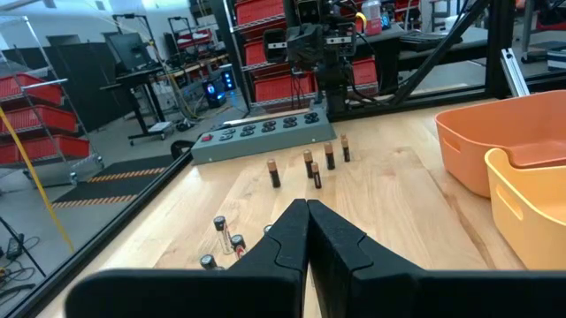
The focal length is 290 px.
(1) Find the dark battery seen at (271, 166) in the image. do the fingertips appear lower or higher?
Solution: Lower
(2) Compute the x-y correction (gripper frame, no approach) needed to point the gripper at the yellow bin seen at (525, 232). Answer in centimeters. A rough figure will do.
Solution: Right: 20 centimeters, down: 9 centimeters
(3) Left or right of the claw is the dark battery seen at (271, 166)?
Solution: Left
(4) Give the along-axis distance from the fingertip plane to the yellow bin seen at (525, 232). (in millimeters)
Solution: About 114 millimeters
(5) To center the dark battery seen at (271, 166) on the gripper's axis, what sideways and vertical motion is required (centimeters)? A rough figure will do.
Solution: Left: 3 centimeters, down: 12 centimeters
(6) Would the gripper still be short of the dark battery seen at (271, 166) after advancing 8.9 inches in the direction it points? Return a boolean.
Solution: True
